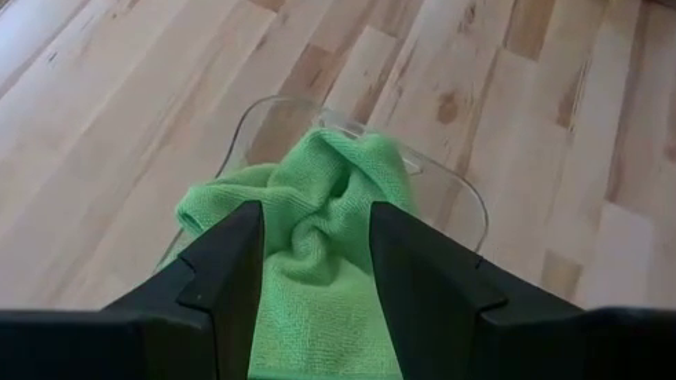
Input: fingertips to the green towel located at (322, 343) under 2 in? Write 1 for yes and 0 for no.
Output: 0
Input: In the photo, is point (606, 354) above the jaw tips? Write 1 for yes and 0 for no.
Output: 0
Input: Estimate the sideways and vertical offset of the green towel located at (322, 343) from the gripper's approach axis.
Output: 0.4 in to the right, then 4.7 in down
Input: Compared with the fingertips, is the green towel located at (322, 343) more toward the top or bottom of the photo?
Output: bottom
